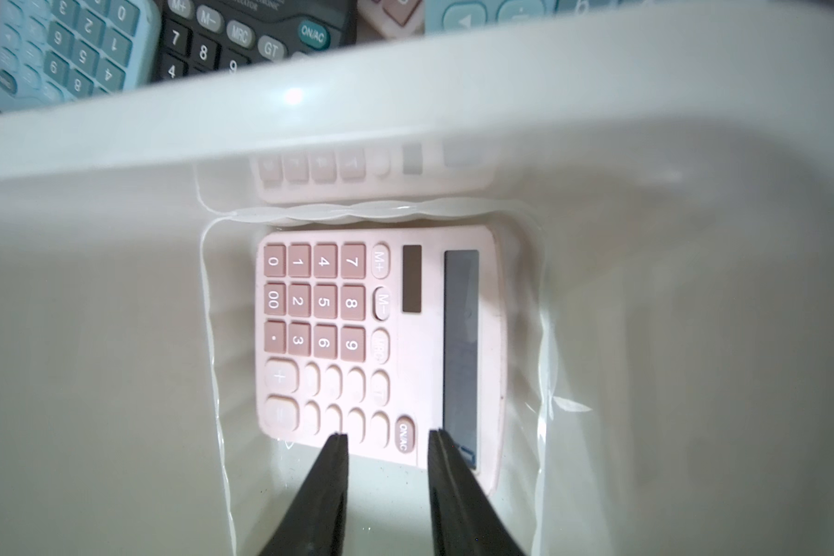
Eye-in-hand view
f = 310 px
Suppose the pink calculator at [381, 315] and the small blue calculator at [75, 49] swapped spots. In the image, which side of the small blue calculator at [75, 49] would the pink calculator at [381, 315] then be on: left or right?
left
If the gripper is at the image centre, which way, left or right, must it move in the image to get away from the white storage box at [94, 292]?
right
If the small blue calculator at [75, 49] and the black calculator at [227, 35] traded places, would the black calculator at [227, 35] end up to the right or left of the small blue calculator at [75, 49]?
left
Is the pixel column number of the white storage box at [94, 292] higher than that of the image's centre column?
no
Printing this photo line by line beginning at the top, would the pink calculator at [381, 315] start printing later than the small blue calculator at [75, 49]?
yes
